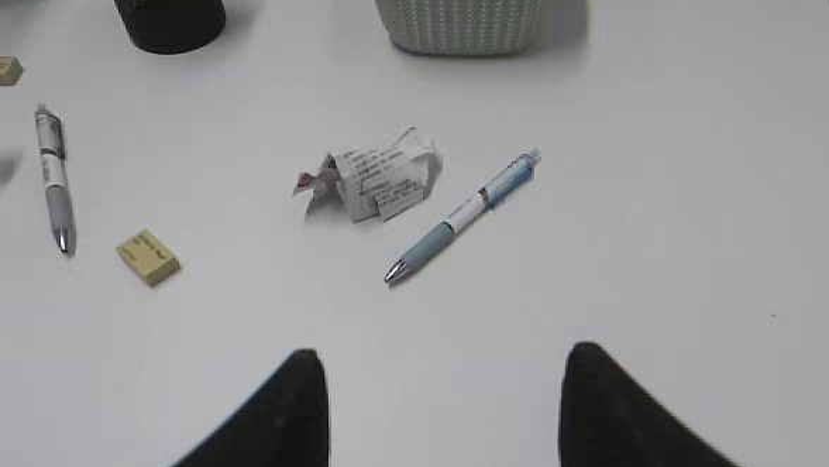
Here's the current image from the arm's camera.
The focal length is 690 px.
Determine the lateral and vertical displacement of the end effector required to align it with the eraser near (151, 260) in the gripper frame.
Left by 16.7 centimeters, down by 9.6 centimeters.
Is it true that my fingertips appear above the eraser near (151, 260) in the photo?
No.
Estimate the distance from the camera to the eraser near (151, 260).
40.3 centimeters.
